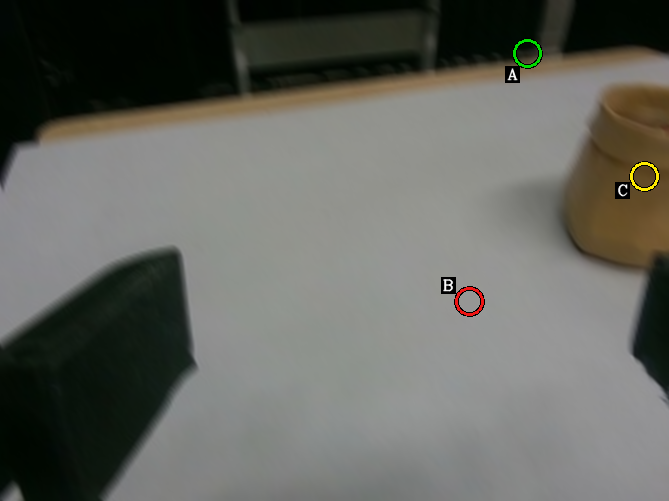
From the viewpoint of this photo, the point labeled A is 2.62 meters away.
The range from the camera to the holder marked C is 0.21 meters.
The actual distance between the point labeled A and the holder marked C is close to 2.84 meters.
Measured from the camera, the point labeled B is 0.23 meters away.
